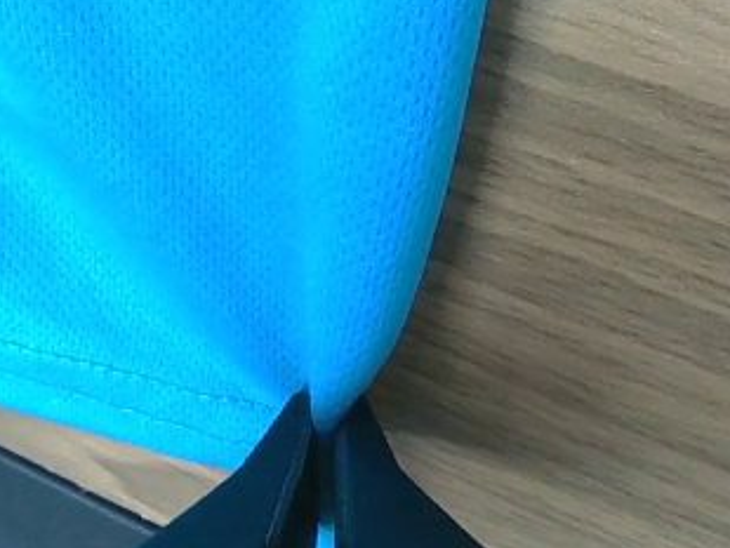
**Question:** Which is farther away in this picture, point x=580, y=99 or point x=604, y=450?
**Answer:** point x=604, y=450

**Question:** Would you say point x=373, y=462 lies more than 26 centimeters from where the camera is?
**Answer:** no

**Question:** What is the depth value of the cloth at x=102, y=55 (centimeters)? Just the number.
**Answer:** 11.7

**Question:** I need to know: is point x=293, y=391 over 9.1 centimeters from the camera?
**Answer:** yes

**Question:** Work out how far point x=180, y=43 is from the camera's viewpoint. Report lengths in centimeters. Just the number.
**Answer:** 11.3

